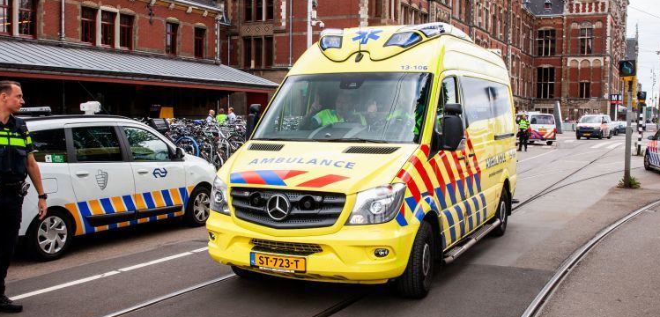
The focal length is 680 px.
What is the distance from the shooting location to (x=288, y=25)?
44.3 m

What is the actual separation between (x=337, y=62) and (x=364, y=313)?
8.85 feet

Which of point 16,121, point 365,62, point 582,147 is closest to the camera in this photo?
point 16,121

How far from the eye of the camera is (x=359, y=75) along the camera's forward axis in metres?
6.96

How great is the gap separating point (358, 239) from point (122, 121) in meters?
5.10

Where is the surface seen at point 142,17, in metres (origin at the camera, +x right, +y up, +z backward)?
(-8.80, 6.63, -32.15)

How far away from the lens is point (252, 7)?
150ft

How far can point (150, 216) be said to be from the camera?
9.47 meters

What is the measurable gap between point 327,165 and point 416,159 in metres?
0.83

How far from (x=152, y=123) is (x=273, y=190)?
33.0ft

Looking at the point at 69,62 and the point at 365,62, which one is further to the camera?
the point at 69,62

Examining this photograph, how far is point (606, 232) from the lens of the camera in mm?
10172

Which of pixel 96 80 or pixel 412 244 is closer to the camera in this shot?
pixel 412 244

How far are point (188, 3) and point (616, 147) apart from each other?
24054 mm

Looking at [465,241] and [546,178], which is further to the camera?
[546,178]

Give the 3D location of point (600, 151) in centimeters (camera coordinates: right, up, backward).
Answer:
(1326, 37, -3336)

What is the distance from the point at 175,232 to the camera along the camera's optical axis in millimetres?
10037

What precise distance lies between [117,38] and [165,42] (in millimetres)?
3304

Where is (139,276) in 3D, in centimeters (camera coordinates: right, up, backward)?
(-201, -124, -719)

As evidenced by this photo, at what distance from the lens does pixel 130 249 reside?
873 centimetres

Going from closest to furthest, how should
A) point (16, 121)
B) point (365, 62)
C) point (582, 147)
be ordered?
point (16, 121) < point (365, 62) < point (582, 147)

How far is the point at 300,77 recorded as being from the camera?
7247mm

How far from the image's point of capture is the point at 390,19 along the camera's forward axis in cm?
4242
